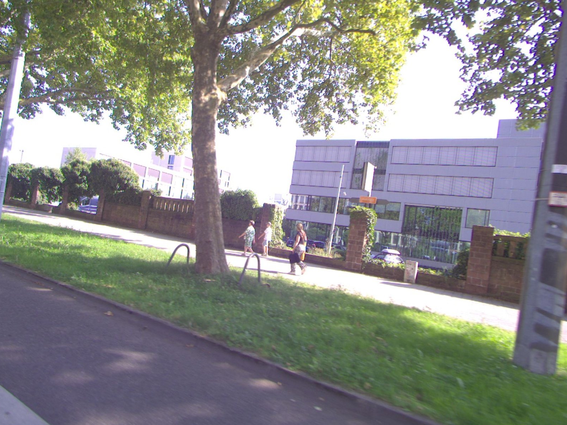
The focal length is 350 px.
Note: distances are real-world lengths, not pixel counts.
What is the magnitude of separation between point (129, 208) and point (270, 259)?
1272cm

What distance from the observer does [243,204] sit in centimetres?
1870

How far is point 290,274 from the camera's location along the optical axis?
37.5 feet

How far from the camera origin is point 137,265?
26.3 ft

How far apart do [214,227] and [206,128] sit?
7.29ft

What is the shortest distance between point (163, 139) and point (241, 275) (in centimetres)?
1730

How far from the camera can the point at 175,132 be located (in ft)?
75.9

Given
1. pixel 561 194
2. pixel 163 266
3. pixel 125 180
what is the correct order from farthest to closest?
pixel 125 180
pixel 163 266
pixel 561 194

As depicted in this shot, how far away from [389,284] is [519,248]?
4.83 m

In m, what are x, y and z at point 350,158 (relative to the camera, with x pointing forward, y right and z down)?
(52.29, 9.86, -7.68)

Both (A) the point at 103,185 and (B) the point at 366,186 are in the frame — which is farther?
(A) the point at 103,185

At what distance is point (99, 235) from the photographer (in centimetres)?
1503

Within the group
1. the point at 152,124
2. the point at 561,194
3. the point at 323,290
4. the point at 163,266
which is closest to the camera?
the point at 561,194

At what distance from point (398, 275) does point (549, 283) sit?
9.66 meters

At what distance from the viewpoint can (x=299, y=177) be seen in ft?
184

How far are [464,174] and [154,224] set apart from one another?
38.9 meters

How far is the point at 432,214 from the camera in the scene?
152ft

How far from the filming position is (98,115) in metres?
20.7

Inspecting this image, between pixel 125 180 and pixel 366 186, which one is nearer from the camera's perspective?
pixel 366 186

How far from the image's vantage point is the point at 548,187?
16.8 feet

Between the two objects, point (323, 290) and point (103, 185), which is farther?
point (103, 185)

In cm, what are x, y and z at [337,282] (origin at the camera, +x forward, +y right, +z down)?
(1120, 173, 215)

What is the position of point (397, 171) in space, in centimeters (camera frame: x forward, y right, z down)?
(4886, 1564, -540)
